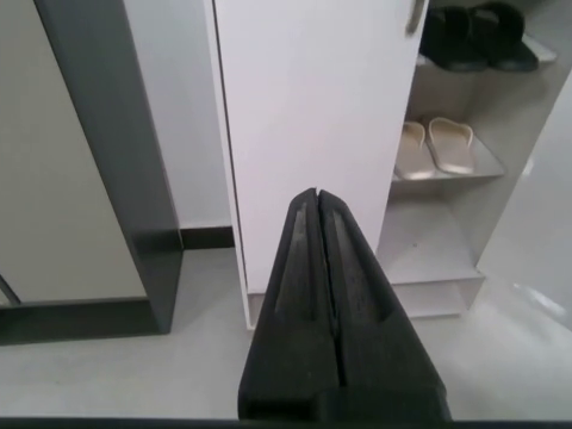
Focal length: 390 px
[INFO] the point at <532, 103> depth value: 60.0 cm
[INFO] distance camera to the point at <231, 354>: 76.8 cm
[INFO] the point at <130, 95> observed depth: 65.8 cm
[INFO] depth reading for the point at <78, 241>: 61.8 cm
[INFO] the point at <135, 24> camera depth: 66.8 cm
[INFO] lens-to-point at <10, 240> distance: 60.3 cm
